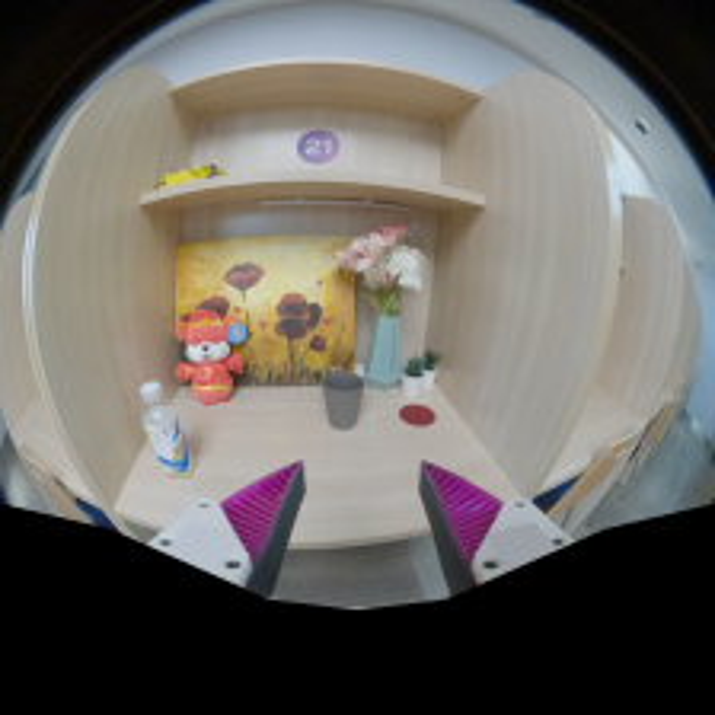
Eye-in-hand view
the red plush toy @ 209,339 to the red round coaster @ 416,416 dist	52.4 centimetres
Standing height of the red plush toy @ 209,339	20.9 centimetres
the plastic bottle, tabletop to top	17.8 centimetres
